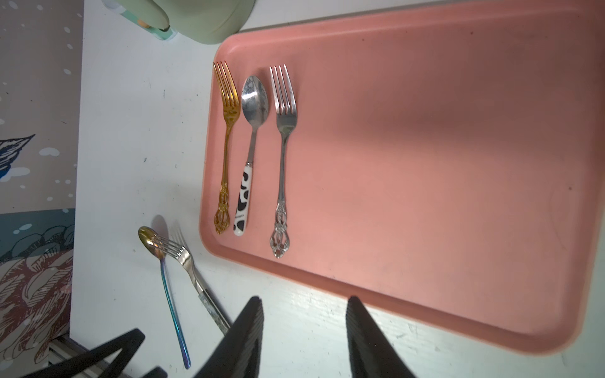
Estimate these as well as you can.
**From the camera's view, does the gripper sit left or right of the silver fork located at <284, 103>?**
right

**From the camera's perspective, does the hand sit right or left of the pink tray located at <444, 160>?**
left

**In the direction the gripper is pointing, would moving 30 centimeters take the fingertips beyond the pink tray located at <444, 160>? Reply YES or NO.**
YES

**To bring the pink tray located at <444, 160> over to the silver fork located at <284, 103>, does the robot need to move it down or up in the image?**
up

